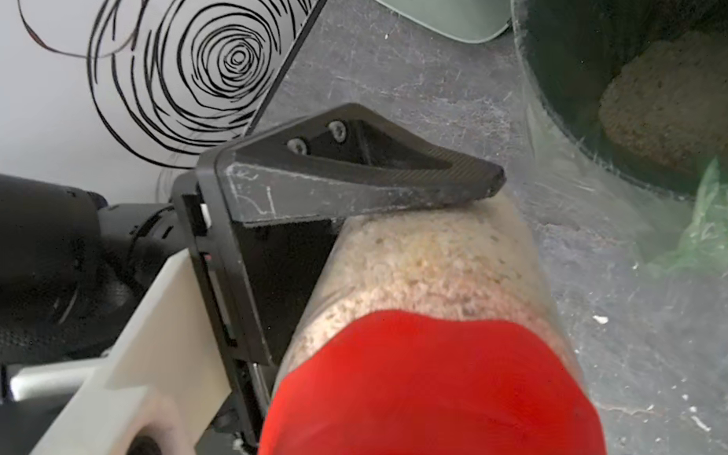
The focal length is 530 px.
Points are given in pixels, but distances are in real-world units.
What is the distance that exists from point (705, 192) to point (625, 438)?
0.958 ft

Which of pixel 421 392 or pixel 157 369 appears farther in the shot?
pixel 157 369

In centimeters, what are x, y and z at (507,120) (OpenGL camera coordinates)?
(14.3, 9.9, -50.2)

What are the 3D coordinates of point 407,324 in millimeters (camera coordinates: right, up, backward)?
(9, -17, -100)

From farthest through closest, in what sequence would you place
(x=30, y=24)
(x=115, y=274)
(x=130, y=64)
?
(x=130, y=64) → (x=30, y=24) → (x=115, y=274)

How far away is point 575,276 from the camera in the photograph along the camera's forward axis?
0.448 metres

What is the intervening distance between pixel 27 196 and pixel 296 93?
482 millimetres

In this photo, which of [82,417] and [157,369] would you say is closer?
[82,417]

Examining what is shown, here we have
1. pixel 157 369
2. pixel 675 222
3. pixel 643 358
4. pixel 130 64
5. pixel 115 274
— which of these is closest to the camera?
pixel 157 369

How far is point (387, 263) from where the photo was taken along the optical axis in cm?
12.2

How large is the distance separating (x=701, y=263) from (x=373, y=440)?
188mm

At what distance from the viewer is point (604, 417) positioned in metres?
0.422

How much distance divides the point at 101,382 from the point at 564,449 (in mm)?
114

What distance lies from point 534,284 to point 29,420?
0.416ft

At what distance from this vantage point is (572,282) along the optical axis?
449 millimetres

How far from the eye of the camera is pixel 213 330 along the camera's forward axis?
18.4 cm

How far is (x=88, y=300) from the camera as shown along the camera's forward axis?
0.221 m

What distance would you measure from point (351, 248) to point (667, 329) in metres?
0.366

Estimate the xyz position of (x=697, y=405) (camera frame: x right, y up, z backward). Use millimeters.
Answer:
(256, -126, -384)

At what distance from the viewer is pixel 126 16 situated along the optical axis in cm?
60.1

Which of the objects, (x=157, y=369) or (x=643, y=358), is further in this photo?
(x=643, y=358)

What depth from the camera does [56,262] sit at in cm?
21.3

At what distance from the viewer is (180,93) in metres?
0.692
